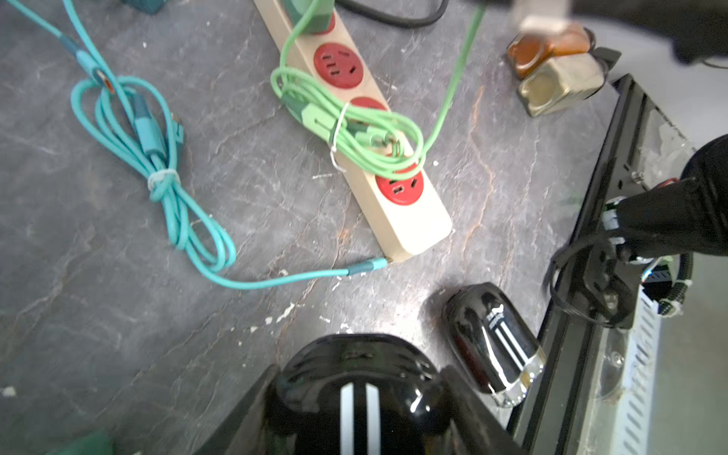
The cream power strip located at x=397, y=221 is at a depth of 16.9 cm.
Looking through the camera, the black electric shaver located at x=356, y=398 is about 6.5 cm away.
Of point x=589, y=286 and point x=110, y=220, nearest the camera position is point x=110, y=220.
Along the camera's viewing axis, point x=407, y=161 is 16.3 cm out.
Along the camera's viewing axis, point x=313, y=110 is 15.9 cm out.
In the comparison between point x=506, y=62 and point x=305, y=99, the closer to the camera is point x=305, y=99.
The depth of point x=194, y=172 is 16.2 cm.
